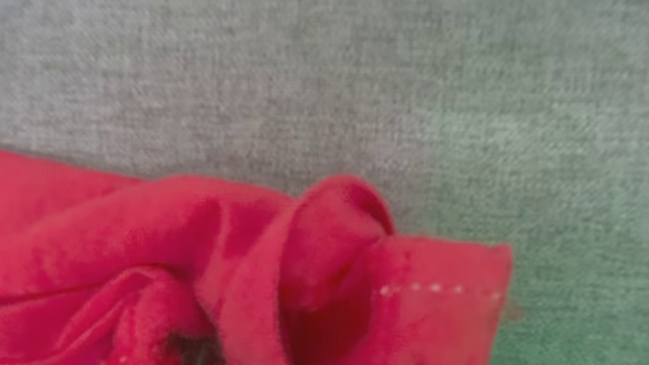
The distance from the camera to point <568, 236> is 9.3 centimetres.
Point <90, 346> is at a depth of 9.5 centimetres.
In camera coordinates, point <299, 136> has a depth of 9.9 centimetres.
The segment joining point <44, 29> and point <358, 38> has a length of 5.9 centimetres.
